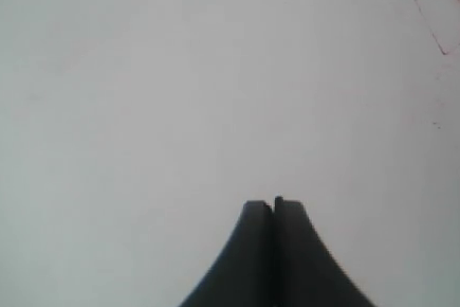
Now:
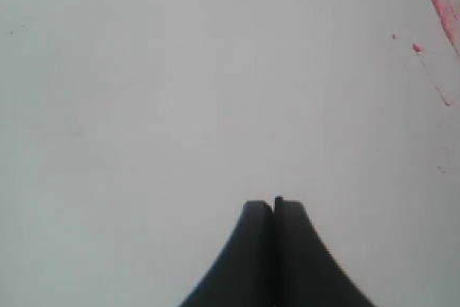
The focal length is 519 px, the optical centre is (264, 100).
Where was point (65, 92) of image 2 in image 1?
[20, 52]
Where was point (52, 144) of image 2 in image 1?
[9, 110]
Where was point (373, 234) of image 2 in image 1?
[365, 196]
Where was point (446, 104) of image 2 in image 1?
[444, 53]
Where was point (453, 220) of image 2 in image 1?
[449, 178]
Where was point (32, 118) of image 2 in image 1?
out of view
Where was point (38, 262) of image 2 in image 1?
[3, 237]
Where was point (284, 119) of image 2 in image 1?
[267, 75]
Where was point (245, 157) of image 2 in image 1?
[225, 118]
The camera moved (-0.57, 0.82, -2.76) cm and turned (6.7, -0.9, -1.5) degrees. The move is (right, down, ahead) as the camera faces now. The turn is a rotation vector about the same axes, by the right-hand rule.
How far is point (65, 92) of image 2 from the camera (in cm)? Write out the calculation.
Same point in image 1: (20, 52)
Lens distortion: small
Corrected for the turn = (20, 52) rotated by (-6.7, 0.9, 1.5) degrees = (32, 107)
Parallax in x = 32 - 65 = -33 px
Pixels from centre = 32 - 264 = -232 px
Depth = (focal length * move right - pixels from centre * move ahead) / parallax = (519 * (-0.57) - (-232) * (-2.76)) / (-33) = (-295.83 - 640.32) / (-33) = -936.15 / (-33) = 28.4 cm
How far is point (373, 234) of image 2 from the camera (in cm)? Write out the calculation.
Same point in image 1: (365, 196)
Lens distortion: small
Corrected for the turn = (365, 196) rotated by (-6.7, 0.9, 1.5) degrees = (373, 264)
Parallax in y = 264 - 234 = 30 px
Pixels from centre = 264 - 100 = 164 px
Depth = (focal length * move down - pixels from centre * move ahead) / parallax = (519 * 0.82 - 164 * (-2.76)) / 30 = (425.58 - (-452.64)) / 30 = 878.22 / 30 = 29.3 cm
